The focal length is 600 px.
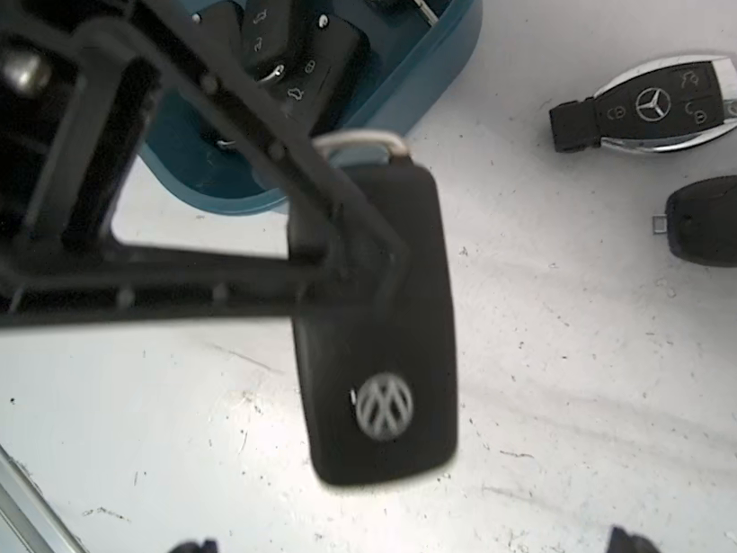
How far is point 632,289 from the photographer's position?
243 millimetres

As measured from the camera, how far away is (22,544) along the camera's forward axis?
320 millimetres

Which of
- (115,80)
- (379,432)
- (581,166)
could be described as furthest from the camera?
(581,166)

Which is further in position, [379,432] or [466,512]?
[466,512]

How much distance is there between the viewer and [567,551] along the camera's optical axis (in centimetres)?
24.2

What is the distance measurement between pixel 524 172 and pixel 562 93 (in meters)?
0.037

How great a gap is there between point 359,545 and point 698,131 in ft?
0.699

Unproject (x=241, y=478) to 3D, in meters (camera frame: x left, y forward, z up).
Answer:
(0.057, 0.289, -0.085)

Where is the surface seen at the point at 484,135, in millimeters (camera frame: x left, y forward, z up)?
(-54, 269, 61)

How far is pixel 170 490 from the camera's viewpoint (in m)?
0.299

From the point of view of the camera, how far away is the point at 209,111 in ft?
0.328

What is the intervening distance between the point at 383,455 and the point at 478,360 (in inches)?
5.69

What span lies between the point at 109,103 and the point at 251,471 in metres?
0.218

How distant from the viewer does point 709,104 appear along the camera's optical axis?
0.228 m

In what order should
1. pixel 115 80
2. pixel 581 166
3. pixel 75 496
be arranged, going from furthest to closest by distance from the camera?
pixel 75 496 → pixel 581 166 → pixel 115 80

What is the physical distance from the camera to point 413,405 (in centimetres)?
12.1

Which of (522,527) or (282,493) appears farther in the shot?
(282,493)

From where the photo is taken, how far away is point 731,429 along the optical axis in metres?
0.228

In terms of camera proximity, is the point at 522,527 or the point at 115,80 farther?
the point at 522,527

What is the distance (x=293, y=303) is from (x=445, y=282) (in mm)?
30

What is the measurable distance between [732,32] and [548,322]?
13.9 cm

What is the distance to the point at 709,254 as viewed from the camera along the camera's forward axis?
0.723 ft

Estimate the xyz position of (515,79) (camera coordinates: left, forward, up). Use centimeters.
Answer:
(-6.8, 26.7, 8.4)
